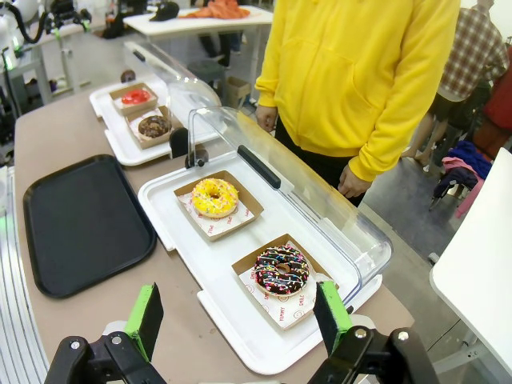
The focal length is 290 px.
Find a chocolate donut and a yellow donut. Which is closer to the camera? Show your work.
Chocolate donut: pixel (154, 127), depth ≈ 73.2 cm
Yellow donut: pixel (214, 196), depth ≈ 58.6 cm
Depths: 58.6 < 73.2
Closer: yellow donut
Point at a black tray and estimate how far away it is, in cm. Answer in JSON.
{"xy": [90, 230], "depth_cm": 52.3}
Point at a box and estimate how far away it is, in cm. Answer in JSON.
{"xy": [214, 228], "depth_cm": 55.4}
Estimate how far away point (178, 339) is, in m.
0.409
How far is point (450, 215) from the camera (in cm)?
174.0
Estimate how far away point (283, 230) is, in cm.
57.2
